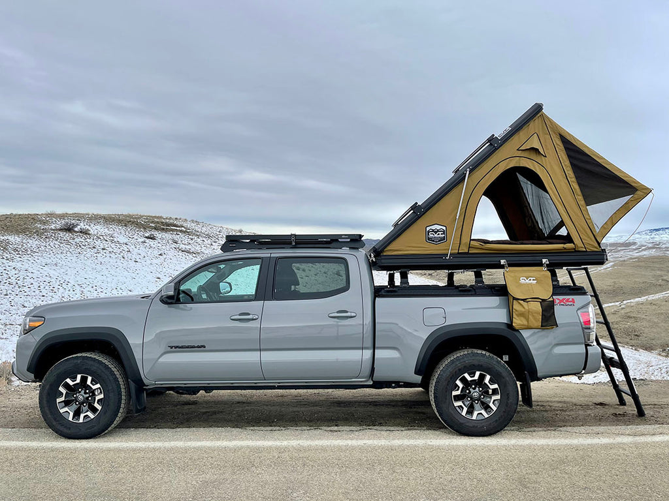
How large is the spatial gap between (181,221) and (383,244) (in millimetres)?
39155

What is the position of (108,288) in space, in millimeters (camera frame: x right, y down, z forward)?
(-9533, 1609, 22438)

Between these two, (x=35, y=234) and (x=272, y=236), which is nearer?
(x=272, y=236)

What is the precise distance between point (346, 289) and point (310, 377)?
0.99 meters

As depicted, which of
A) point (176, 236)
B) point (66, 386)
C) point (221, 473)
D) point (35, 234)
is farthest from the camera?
point (176, 236)

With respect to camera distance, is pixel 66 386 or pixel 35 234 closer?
pixel 66 386

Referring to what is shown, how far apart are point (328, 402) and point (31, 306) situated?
50.5 ft

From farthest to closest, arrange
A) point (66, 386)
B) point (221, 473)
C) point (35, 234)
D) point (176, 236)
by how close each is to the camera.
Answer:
1. point (176, 236)
2. point (35, 234)
3. point (66, 386)
4. point (221, 473)

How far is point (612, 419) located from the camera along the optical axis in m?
6.27

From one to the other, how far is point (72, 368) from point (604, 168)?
644 cm

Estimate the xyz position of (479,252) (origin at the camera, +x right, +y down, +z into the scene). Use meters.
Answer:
(1.62, 0.03, 5.98)

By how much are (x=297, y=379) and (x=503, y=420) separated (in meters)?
2.15

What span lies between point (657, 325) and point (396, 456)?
13987 millimetres

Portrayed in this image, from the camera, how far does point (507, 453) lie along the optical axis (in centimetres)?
493

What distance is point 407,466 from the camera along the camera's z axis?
15.2 ft

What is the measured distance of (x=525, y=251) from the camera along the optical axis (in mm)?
5957

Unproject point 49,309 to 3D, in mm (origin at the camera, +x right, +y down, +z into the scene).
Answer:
(-3111, 645, 5812)

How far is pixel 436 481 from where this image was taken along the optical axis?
4.34 metres

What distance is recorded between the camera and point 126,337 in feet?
18.5

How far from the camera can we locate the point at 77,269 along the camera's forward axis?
2388 centimetres

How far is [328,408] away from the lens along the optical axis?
6.80 m

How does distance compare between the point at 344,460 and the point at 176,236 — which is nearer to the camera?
the point at 344,460

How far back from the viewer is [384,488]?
13.8 ft
